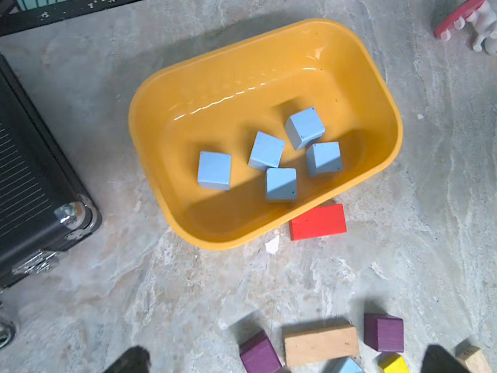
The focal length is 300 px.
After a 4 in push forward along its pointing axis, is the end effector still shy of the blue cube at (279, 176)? yes
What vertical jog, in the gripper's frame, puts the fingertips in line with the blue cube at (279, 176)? down: 1.5 in
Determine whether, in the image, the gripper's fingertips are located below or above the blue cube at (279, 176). below
